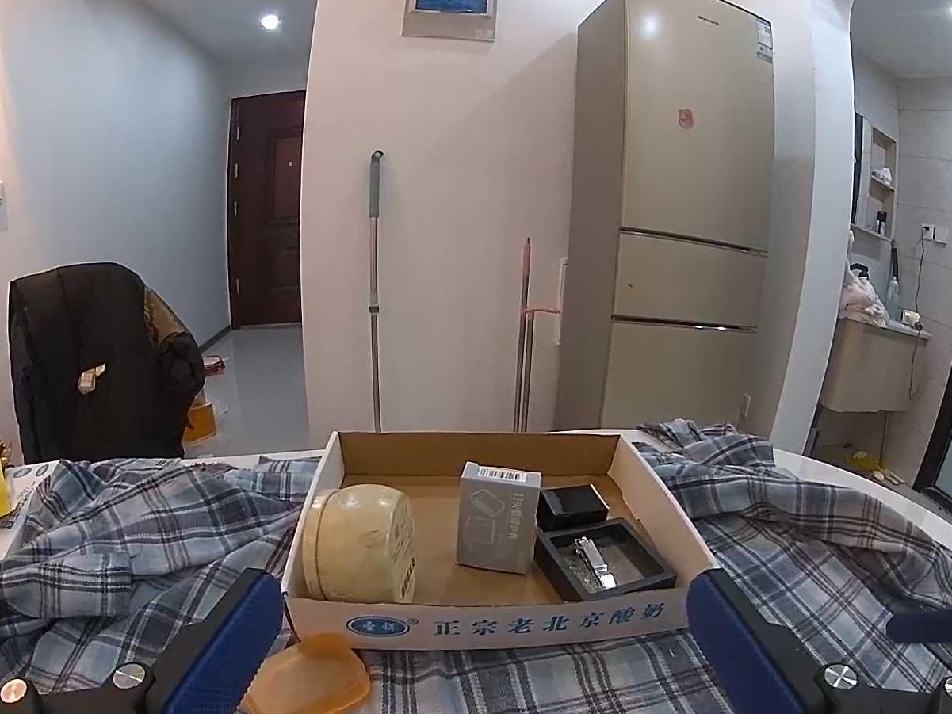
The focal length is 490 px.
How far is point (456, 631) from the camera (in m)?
0.229
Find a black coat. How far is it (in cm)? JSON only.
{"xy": [91, 356], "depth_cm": 102.9}
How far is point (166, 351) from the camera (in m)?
1.169
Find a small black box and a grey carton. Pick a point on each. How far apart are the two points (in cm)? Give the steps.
Small black box: pixel (572, 506), depth ≈ 32.2 cm
Grey carton: pixel (499, 526), depth ≈ 28.9 cm
Offset across the image ≈ 5.0 cm
Depth offset = 32.2 - 28.9 = 3.3 cm
Total distance = sqrt(offset across the image^2 + depth offset^2) = sqrt(5.0^2 + 3.3^2) = 6.0 cm
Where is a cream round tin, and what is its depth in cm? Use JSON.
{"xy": [361, 546], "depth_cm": 22.0}
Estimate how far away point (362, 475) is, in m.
0.386
